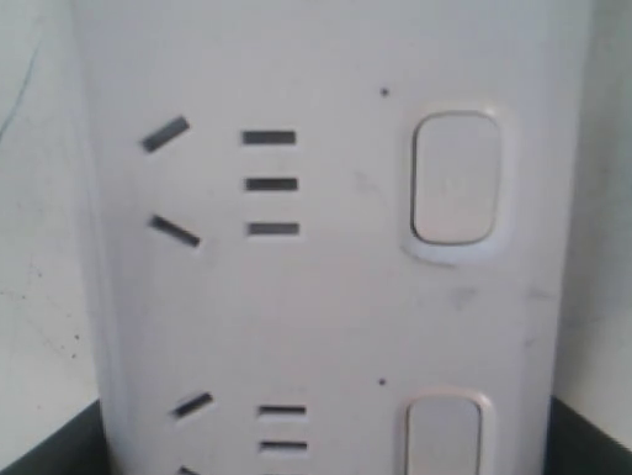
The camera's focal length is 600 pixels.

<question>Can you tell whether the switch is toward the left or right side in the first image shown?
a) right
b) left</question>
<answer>a</answer>
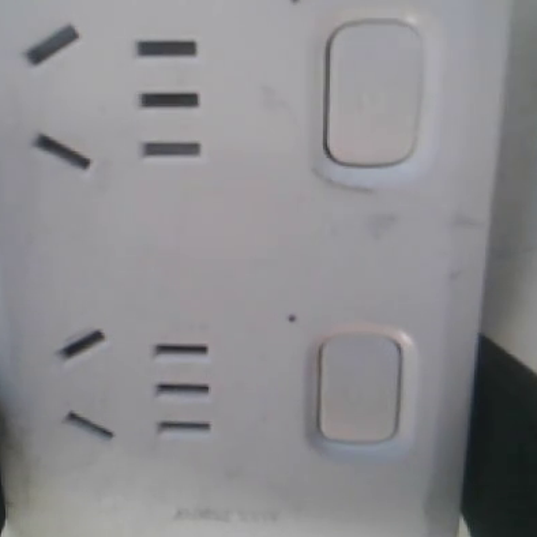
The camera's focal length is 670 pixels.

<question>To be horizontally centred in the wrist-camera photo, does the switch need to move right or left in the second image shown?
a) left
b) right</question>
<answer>a</answer>
